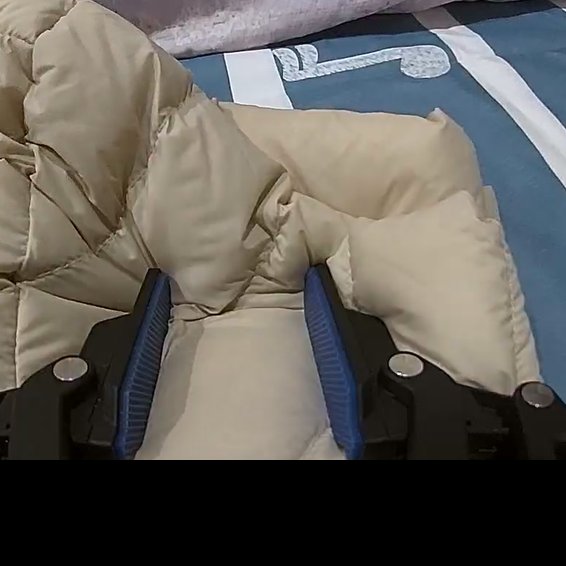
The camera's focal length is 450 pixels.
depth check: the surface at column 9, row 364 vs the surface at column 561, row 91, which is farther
The surface at column 561, row 91
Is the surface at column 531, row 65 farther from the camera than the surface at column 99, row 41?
Yes
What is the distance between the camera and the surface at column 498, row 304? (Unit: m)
0.089 m
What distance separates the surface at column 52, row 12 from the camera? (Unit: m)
0.099 m
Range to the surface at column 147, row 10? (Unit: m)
0.246 m
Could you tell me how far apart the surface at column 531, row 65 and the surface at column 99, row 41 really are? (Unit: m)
0.240 m
